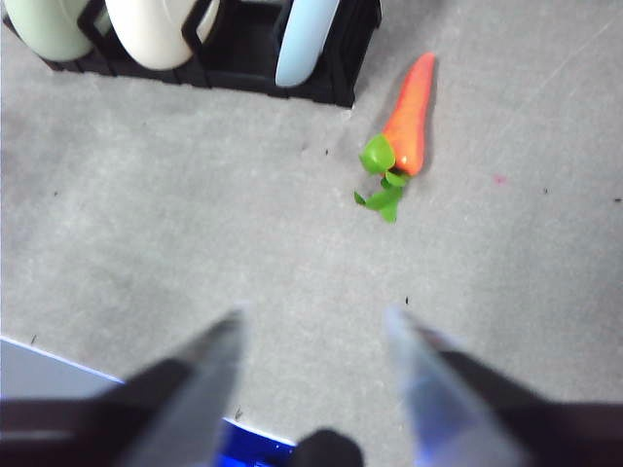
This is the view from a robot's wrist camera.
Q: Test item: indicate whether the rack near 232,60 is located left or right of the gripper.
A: That's left.
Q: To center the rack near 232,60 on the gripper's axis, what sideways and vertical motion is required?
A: It's 9.4 centimeters to the left and 7.3 centimeters up in the gripper's frame.
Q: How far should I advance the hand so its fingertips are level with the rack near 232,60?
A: Approx. 39.9 centimeters.
